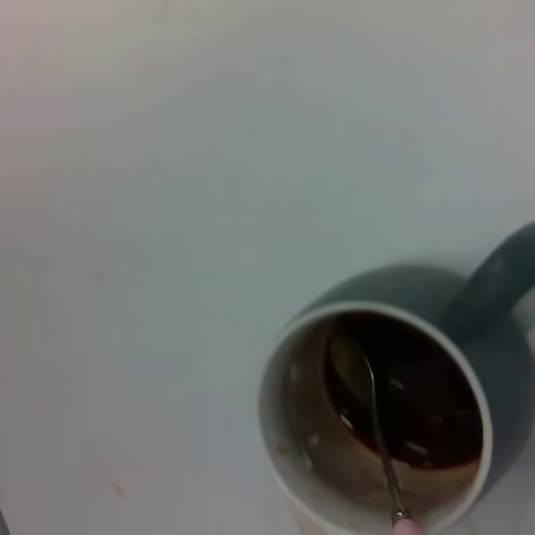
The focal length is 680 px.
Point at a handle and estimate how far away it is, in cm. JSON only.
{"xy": [534, 250], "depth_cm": 21.4}
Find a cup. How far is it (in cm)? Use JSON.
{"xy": [327, 470], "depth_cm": 25.2}
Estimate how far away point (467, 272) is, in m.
0.279
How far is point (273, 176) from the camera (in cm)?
31.5
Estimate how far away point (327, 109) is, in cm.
30.0
